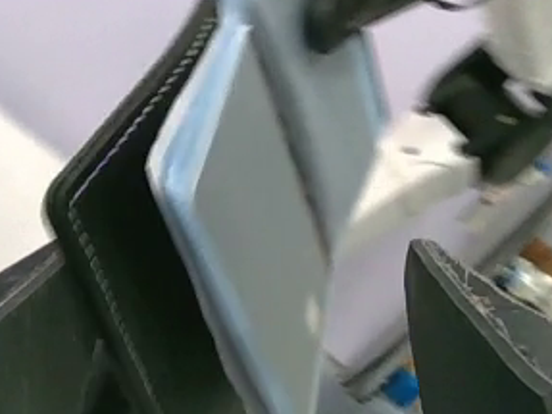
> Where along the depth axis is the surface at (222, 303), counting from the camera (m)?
~0.137 m
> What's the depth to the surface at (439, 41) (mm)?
~819 mm
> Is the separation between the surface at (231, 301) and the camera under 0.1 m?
no
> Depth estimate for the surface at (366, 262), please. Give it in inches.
~35.5 in
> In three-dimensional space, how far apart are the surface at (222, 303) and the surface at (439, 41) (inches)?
~28.9 in
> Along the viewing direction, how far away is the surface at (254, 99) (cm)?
~16.2 cm
